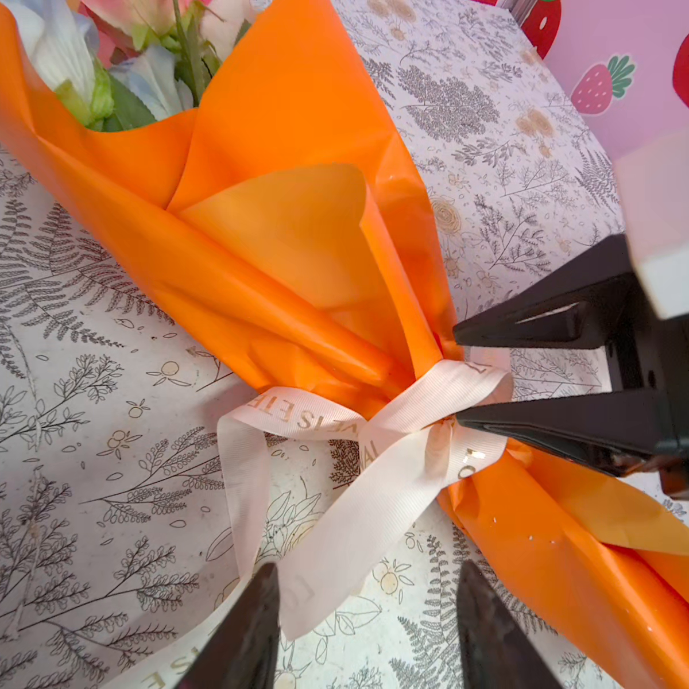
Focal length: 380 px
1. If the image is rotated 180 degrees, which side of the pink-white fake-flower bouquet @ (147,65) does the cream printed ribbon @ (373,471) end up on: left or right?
left
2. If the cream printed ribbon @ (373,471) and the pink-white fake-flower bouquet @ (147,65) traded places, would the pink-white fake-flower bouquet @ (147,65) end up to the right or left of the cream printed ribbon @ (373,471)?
right
